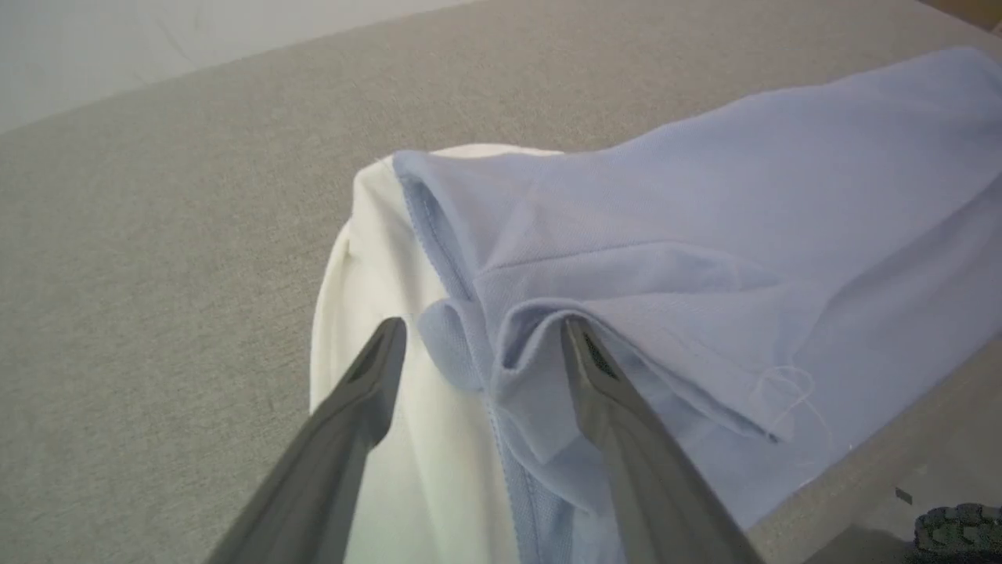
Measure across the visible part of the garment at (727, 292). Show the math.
True size ≈ 19.2 cm
Opposite edges: (695, 117), (767, 505)
Apparent size = √((767 − 695)² + (505 − 117)²) = 395 px
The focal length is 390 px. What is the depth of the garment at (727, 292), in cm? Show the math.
Depth = focal length × true size / apparent size = 390 × 19.2 / 395 = 19.0 cm
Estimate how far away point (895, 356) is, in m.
0.170
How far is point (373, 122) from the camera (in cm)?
24.8
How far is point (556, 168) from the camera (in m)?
0.187
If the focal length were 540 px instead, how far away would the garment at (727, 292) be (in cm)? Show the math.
Depth = focal length × true size / apparent size = 540 × 19.2 / 395 = 26.2 cm
